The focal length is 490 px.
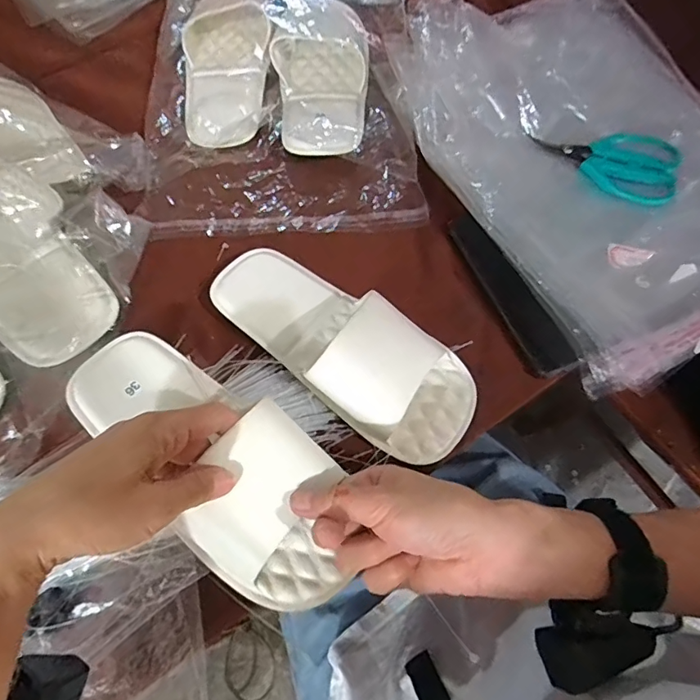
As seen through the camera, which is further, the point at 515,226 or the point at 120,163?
the point at 120,163

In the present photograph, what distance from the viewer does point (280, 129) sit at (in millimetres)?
491

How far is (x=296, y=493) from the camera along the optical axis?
29.8cm

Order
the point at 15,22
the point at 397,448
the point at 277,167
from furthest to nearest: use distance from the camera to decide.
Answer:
1. the point at 15,22
2. the point at 277,167
3. the point at 397,448

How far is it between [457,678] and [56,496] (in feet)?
1.148

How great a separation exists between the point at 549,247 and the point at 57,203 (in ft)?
1.330

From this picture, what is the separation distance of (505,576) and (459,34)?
1.414 feet

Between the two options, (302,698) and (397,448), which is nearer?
(397,448)

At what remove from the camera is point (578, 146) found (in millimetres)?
477

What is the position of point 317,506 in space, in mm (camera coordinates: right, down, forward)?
(-19, 92, 284)

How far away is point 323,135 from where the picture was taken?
0.476m

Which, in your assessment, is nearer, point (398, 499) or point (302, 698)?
point (398, 499)

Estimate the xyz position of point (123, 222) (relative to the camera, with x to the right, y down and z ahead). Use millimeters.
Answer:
(-189, -107, 406)

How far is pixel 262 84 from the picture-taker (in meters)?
0.518

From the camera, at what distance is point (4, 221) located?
14.50 inches

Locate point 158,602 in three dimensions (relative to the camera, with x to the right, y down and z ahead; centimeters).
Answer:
(-12.5, 16.5, 31.7)

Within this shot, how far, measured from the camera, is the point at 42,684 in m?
0.240

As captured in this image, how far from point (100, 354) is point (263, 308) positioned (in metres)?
0.127

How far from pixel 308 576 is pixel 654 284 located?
356 millimetres

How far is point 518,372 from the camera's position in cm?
38.8

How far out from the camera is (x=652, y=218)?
442 mm

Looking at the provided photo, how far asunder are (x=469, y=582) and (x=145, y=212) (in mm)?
403

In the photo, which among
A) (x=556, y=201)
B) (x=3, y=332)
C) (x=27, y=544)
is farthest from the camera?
(x=556, y=201)
